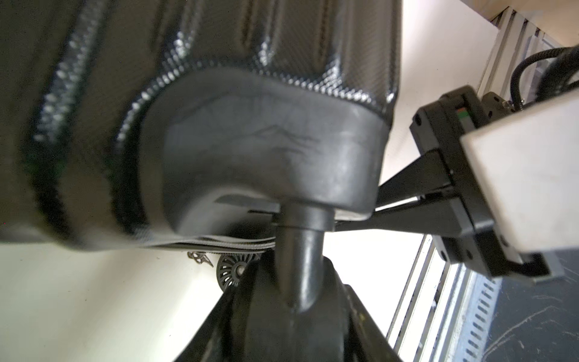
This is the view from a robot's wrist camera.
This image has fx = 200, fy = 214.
Looking at the spot at pixel 342,293 and the spot at pixel 474,294, what sits nearer the lens is the spot at pixel 342,293.
The camera sees the spot at pixel 107,350 at a depth of 21.0 cm.
Taking depth into account, the spot at pixel 474,294 and the spot at pixel 362,313 are 32.7 cm apart.
